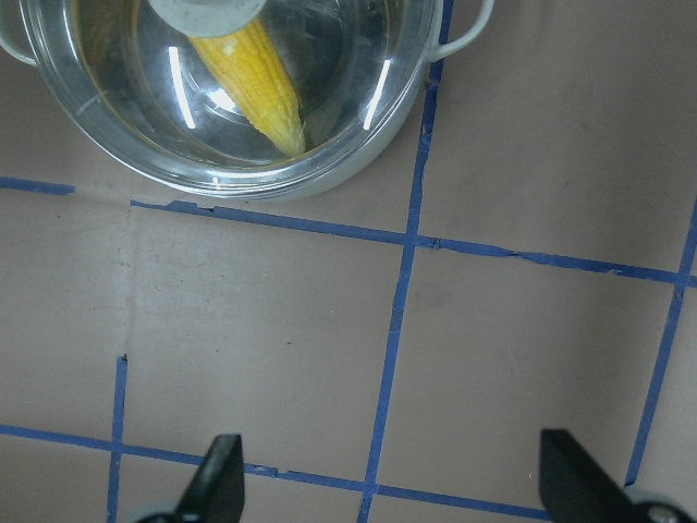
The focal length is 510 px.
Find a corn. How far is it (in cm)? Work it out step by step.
Pixel: (243, 59)
Opposite edges: (235, 101), (285, 71)
Size in the image = √((285 - 235)² + (101 - 71)²) = 58 px
Actual size ≈ 4.0 cm
Depth = focal length × actual size / size in the image = 510 × 4.0 / 58 = 35.2 cm
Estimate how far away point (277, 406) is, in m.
0.47
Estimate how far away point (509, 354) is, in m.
0.45
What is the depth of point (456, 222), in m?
0.43
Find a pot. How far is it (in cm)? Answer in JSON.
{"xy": [126, 75], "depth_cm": 33.6}
